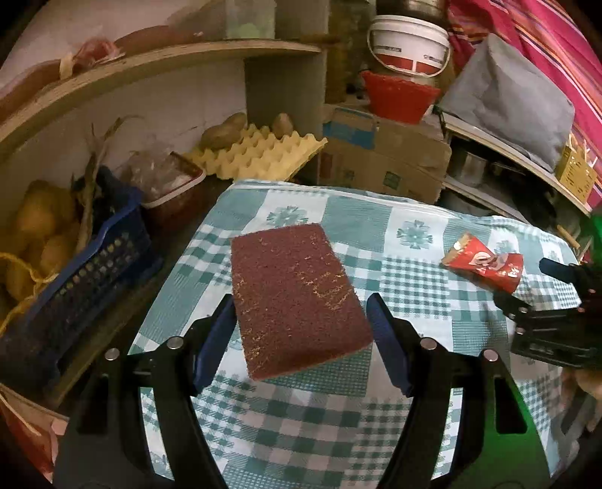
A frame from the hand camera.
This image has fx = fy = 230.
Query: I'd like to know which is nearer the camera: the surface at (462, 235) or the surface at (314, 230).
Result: The closer one is the surface at (314, 230).
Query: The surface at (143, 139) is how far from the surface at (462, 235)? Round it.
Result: Just about 61 cm.
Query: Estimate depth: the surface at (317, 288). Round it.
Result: I'd estimate 12 cm.
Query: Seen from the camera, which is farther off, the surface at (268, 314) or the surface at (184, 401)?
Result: The surface at (268, 314) is further away.
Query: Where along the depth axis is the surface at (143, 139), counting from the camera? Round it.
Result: I'd say 38 cm.
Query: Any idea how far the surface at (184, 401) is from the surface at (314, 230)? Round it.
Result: Somewhere around 12 cm.
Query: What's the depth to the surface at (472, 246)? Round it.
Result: About 23 cm.
